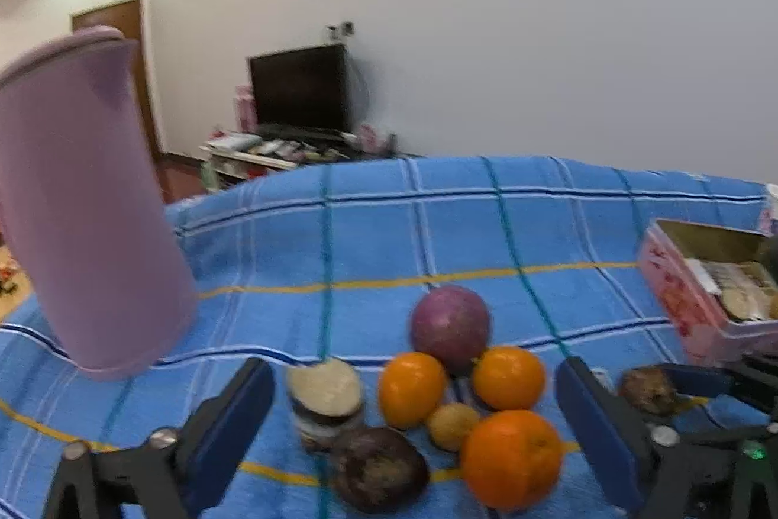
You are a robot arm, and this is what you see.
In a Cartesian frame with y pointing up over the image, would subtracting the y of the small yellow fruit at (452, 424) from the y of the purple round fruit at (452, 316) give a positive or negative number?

Positive

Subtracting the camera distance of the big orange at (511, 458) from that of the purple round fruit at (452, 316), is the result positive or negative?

Positive

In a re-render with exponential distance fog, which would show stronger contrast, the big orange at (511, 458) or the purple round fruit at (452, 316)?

The big orange

